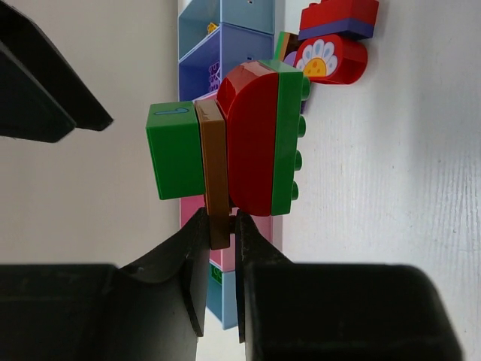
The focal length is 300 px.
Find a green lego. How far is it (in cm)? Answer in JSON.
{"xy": [173, 123], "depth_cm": 10.9}
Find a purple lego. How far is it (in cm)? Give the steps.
Location: (355, 29)
Edges: (306, 28), (373, 29)
Size in pixels = sqrt((373 - 306)^2 + (29 - 28)^2) = 67 px
True size: about 6.0 cm
Depth = focal length * true size / size in pixels = 300 * 6.0 / 67 = 26.9 cm
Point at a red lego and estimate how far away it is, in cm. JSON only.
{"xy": [248, 92], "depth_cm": 10.7}
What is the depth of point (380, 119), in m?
0.253
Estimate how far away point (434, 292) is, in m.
0.033
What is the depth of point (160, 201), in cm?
70.9
